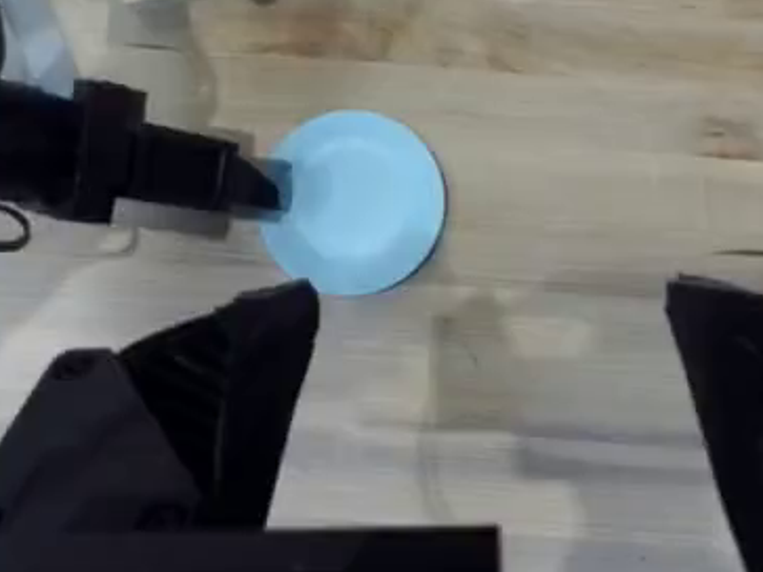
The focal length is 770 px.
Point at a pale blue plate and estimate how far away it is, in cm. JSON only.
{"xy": [354, 238], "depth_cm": 47.0}
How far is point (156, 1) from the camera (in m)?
0.479
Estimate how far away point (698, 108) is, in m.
0.484
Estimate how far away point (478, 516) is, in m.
0.459
